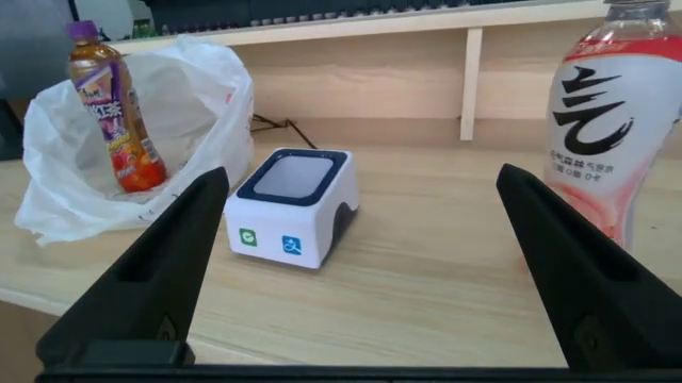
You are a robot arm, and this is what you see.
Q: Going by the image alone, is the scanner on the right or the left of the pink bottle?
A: Left
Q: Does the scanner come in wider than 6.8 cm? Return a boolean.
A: True
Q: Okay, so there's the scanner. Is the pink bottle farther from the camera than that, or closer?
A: Closer
